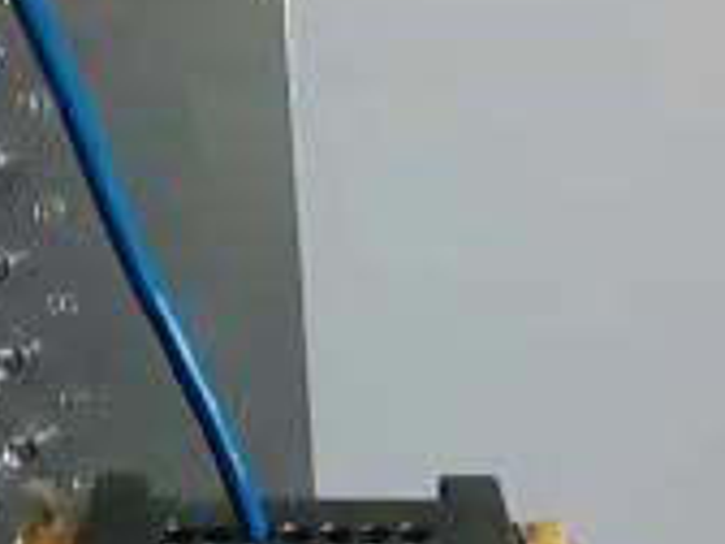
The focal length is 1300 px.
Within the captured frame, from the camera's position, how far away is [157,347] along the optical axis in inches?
10.42

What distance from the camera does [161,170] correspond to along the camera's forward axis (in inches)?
10.00

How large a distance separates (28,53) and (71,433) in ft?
0.254

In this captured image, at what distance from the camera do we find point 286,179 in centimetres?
26.2

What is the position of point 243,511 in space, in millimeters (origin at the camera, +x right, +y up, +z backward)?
(-11, -23, -121)

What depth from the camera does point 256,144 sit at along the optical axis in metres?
0.258

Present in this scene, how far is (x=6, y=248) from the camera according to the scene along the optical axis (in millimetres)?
250

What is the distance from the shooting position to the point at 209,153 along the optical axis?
0.839 feet

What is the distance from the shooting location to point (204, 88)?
0.252m

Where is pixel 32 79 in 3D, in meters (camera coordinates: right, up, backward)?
(-0.061, 0.036, -0.242)

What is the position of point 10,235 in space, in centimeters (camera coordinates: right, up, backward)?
(-6.8, 0.7, -24.9)

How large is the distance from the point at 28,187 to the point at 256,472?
7.9 cm

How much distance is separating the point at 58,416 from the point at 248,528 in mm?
153

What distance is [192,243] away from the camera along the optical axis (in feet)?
0.854

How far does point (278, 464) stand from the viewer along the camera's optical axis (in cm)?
28.0
